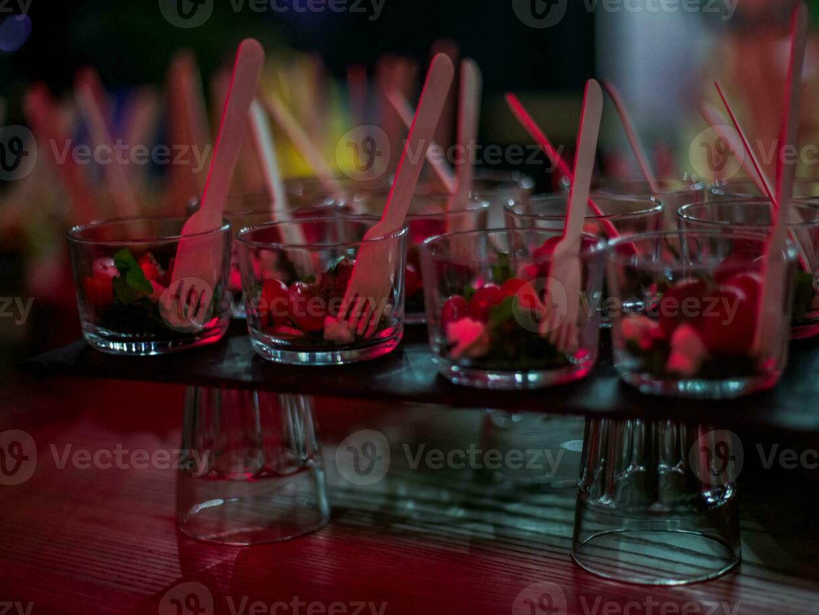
Of the glass cup at pixel 694,314 and the pink-lit fork at pixel 394,214, is the latter farther from the camera? Yes or no?
yes

Of pixel 180,312 and the red berry at pixel 727,321, is the latter farther from the camera? Yes or no?
no

Of the black serving tray and pixel 818,504, is the latter farther from the camera? Yes or no?
yes

